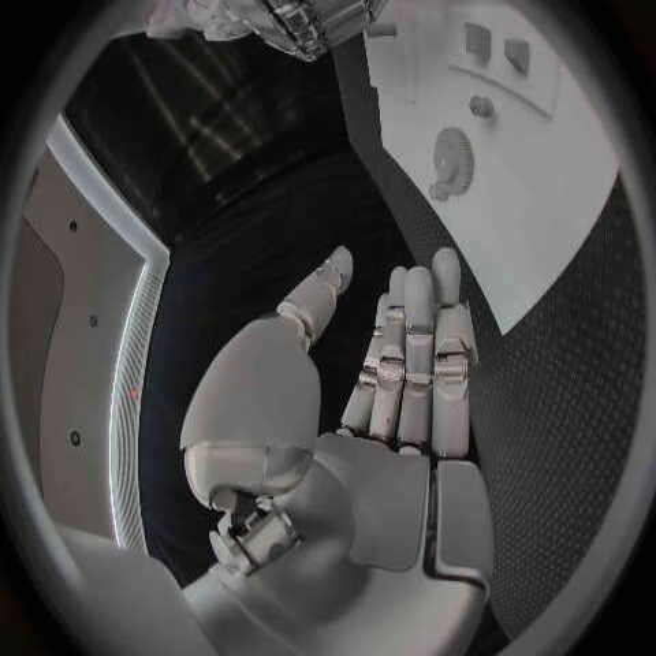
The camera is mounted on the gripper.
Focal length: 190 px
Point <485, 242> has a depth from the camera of 15.0 centimeters.
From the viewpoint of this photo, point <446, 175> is 16.0 centimeters away.
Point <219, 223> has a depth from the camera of 136.1 centimeters.
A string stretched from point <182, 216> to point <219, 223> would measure 39.0 centimeters.
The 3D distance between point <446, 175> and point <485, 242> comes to 7.6 centimeters.
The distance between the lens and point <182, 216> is 124.5 centimeters.
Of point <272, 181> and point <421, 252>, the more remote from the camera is point <272, 181>.
